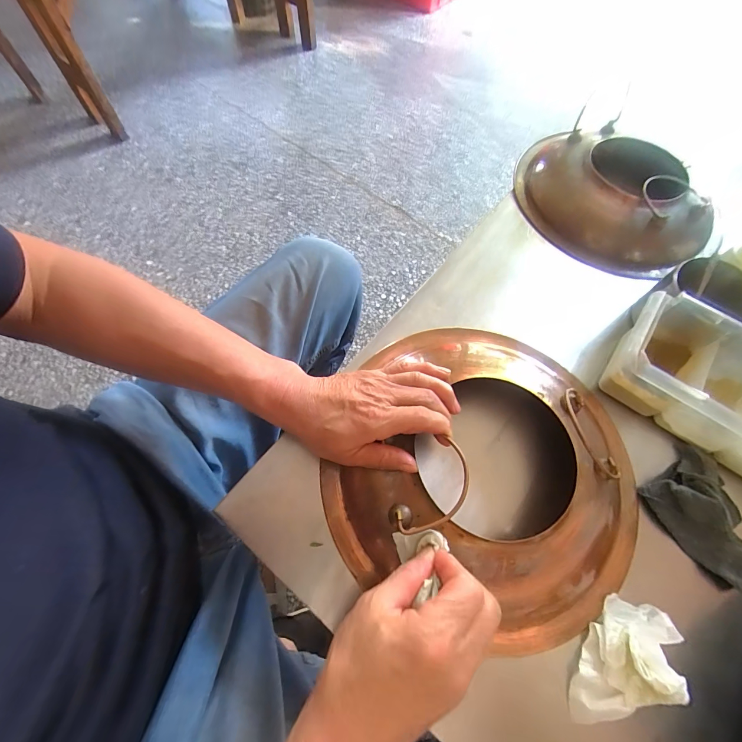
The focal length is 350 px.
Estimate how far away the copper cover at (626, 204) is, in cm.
47.9
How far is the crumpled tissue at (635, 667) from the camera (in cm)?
25.3
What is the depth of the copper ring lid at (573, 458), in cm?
31.6
